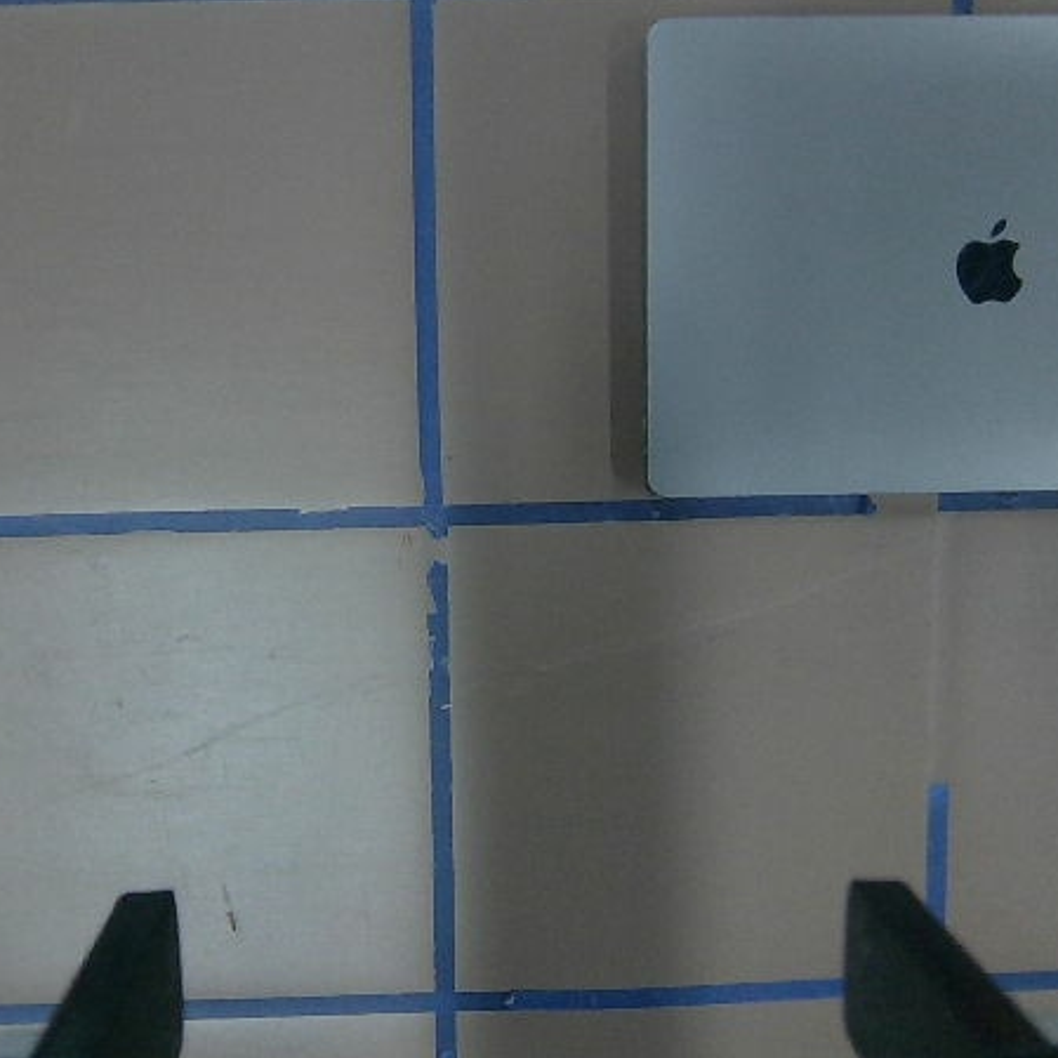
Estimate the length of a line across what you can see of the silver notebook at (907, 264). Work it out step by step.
Physical span ≈ 21.2 cm
Opposite edges: (906, 16), (909, 492)
Span in the image = √((909 − 906)² + (492 − 16)²) = 476 px
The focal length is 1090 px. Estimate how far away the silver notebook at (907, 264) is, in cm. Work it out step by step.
Distance from the camera = focal length × physical span / span in the image = 1090 × 21.2 / 476 = 48.5 cm
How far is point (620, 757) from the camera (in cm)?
51.7
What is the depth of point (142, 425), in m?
0.492
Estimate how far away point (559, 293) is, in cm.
48.9
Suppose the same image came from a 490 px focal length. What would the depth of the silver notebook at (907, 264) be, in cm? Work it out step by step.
Distance from the camera = focal length × physical span / span in the image = 490 × 21.2 / 476 = 21.8 cm
